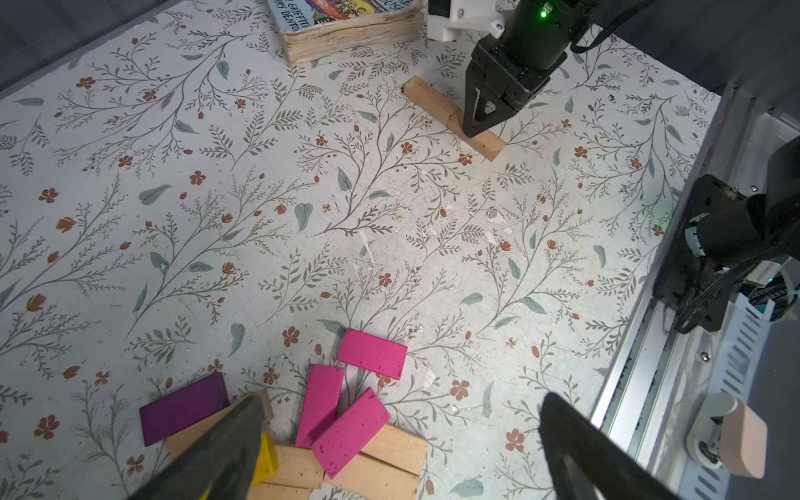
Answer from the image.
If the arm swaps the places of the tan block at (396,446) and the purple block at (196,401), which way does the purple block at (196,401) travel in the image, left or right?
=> Right.
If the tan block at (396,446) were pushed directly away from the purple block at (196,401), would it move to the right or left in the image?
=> Right.
